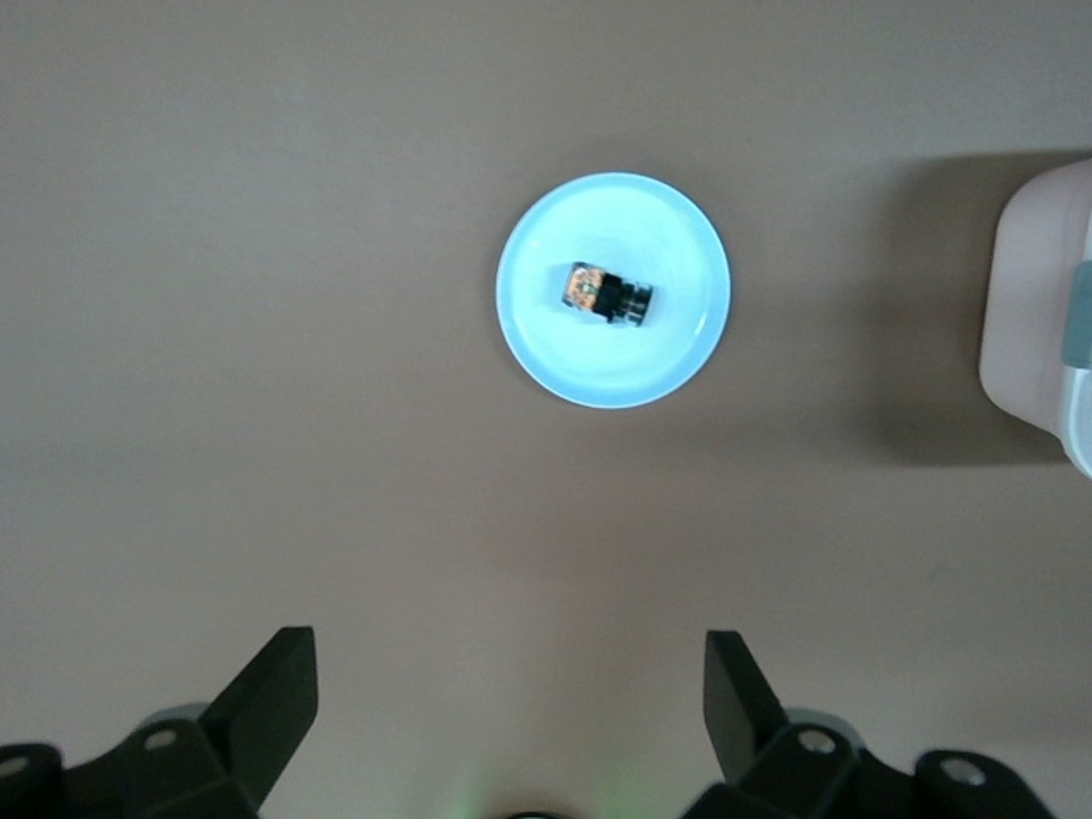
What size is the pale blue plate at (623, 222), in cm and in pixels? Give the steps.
Actual span: about 18.7 cm
Edges: (613, 173), (613, 408)
Span in pixels = 408 - 173 = 235 px
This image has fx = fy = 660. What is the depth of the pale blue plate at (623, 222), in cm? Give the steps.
Distance from the camera = focal length * actual span / span in pixels = 660 * 18.7 / 235 = 52.5 cm
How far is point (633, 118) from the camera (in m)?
0.511
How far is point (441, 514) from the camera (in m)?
0.595
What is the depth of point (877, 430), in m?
0.571
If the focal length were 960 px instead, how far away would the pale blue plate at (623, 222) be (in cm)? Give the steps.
Distance from the camera = focal length * actual span / span in pixels = 960 * 18.7 / 235 = 76.4 cm
